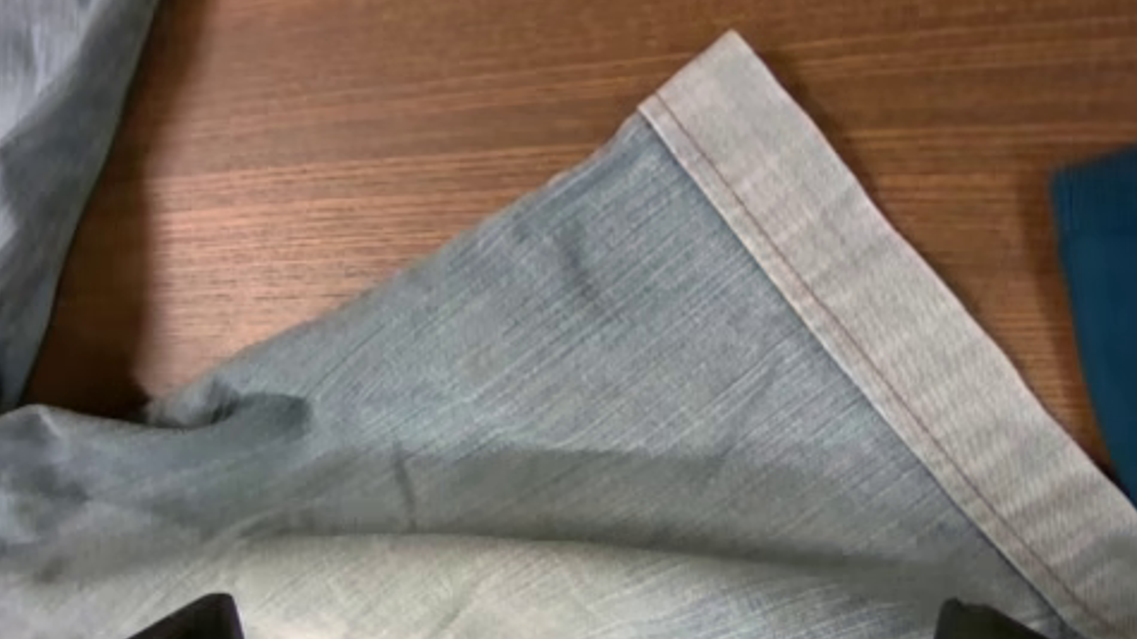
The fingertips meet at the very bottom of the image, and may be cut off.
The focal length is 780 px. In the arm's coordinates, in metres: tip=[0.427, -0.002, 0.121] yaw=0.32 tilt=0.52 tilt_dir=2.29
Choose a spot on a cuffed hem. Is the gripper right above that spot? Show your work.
Cuffed hem: pixel (939, 381)
Going straight down, the gripper lands at: (706, 495)
Gap right in the image ~ 0.063 m
Gap up in the image ~ 0.033 m
Image right, in the arm's axes = (cos(yaw), sin(yaw)) = (cos(0.32), sin(0.32)) = (0.949, 0.315)
Image up, in the arm's axes = (-sin(yaw), cos(yaw)) = (-0.315, 0.949)
Move = gap right * image right + gap up * image up = 0.063 * (0.949, 0.315) + 0.033 * (-0.315, 0.949) = (0.049, 0.051) m
New position = tip + move = (0.427, -0.002) + (0.049, 0.051) = (0.476, 0.049) m
Distance to move = sqrt(0.049**2 + 0.051**2) = 0.071 m
Lined up (within 0.02 m)? 0.071 >= 0.02, so no
